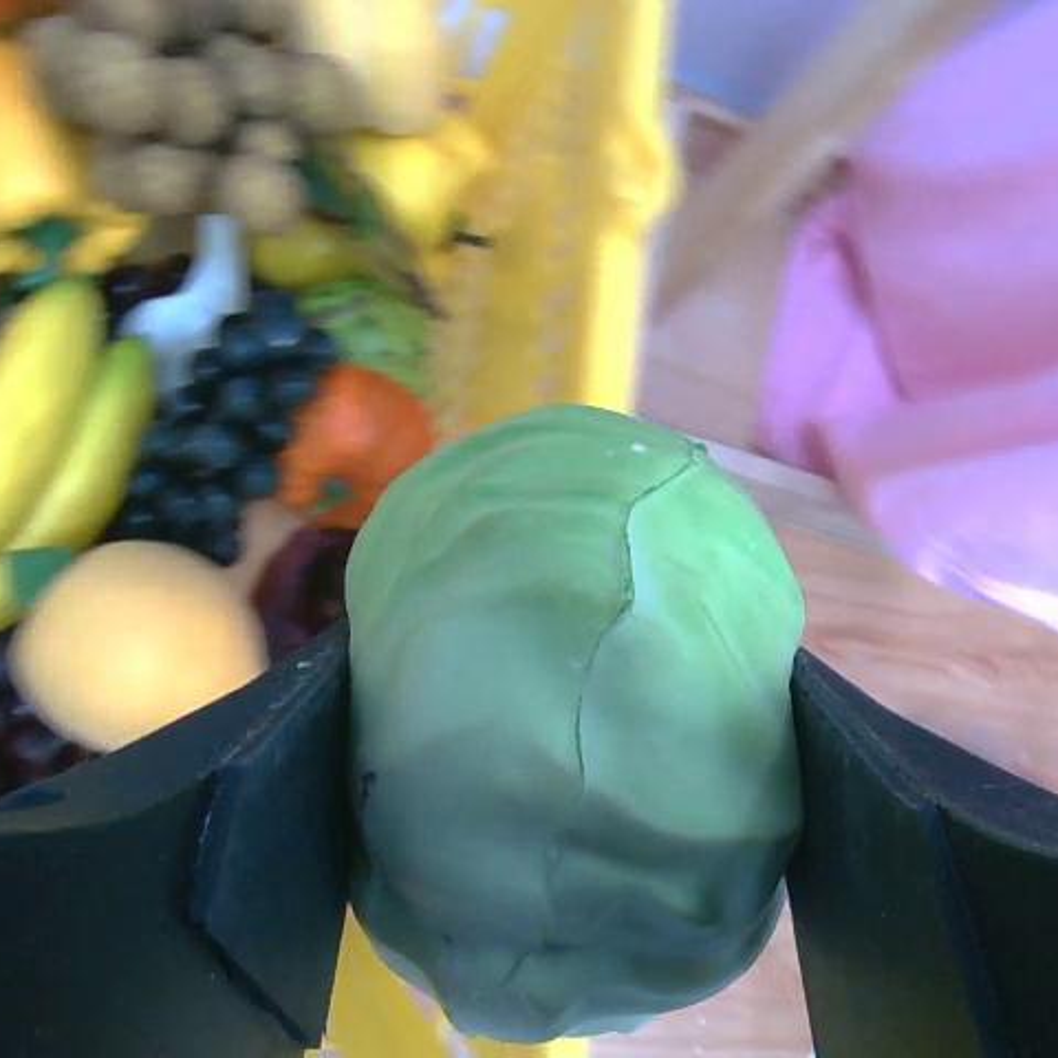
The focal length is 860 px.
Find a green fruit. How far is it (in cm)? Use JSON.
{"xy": [576, 607], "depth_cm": 10.5}
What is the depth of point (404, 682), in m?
0.110
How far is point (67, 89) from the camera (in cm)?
26.6
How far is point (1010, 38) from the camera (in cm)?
44.1
